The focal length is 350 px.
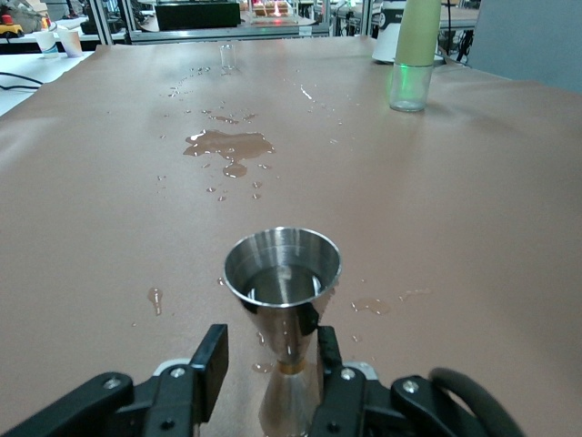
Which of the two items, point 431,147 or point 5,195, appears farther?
point 431,147

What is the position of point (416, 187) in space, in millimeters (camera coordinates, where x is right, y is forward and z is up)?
(153, 437, 44)

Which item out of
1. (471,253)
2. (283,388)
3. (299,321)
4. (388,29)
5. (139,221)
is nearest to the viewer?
(299,321)

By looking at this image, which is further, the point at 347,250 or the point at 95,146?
the point at 95,146

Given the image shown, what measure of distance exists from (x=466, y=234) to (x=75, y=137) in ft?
2.02

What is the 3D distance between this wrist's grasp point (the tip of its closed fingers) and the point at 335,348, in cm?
3.9

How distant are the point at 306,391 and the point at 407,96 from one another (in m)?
0.62

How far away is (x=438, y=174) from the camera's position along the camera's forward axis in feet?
1.52

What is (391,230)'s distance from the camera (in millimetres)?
360

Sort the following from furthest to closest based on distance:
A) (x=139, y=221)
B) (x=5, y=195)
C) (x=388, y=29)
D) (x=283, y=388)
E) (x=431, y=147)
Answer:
(x=388, y=29) > (x=431, y=147) > (x=5, y=195) > (x=139, y=221) > (x=283, y=388)

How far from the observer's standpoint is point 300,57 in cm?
121.4

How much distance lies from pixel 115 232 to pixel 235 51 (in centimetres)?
118.6

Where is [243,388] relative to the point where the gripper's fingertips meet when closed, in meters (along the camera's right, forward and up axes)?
(-0.022, 0.057, -0.042)

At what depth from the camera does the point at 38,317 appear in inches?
10.60

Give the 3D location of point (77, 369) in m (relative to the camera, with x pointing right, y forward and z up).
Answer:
(-0.144, 0.232, -0.098)

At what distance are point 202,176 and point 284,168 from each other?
0.360 feet

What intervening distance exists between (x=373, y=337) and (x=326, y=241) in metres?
0.13

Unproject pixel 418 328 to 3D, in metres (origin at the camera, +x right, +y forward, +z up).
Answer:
(0.092, 0.259, -0.078)

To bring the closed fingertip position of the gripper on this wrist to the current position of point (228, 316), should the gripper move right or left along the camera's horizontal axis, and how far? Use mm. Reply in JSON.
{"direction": "left", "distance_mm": 40}

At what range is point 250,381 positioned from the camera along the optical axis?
0.23m

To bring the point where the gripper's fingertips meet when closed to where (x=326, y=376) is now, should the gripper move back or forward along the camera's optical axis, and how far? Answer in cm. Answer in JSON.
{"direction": "back", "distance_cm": 4.4}

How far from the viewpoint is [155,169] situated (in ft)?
1.59

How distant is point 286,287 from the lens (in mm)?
162

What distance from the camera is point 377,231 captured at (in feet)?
1.18

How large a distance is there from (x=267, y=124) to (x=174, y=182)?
247mm

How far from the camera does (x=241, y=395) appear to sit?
8.56 inches
